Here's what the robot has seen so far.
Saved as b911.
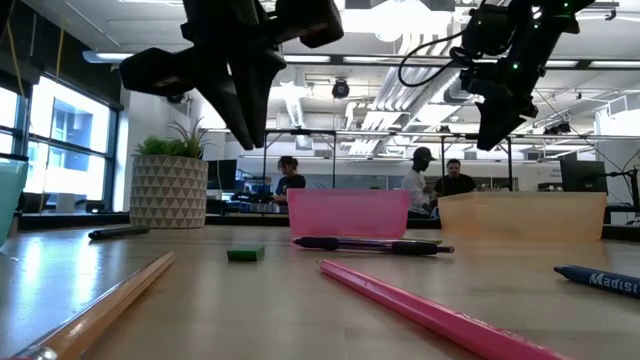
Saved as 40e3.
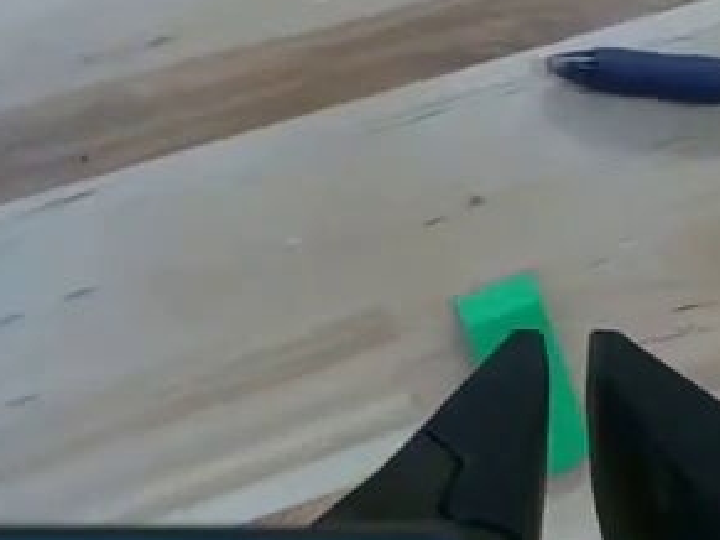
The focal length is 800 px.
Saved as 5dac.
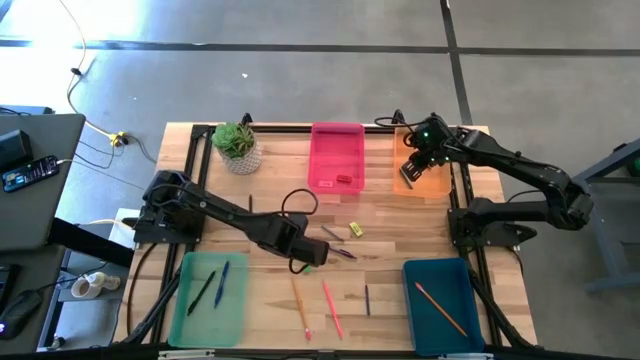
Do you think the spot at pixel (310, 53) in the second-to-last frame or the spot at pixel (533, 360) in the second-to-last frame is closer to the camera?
the spot at pixel (533, 360) in the second-to-last frame
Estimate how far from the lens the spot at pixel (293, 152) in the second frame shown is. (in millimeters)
Its depth is about 188 mm.
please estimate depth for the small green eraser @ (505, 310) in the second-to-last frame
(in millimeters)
Around 193 mm.
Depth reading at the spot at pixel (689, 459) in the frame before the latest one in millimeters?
I'd say 66 mm.
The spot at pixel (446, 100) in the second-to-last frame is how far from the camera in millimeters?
It's roughly 186 mm from the lens.
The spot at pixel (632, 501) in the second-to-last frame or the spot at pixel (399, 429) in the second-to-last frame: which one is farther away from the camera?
The spot at pixel (399, 429) in the second-to-last frame is the more distant one.
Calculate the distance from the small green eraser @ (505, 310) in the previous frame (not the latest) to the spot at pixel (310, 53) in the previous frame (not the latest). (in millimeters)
About 76 mm apart.
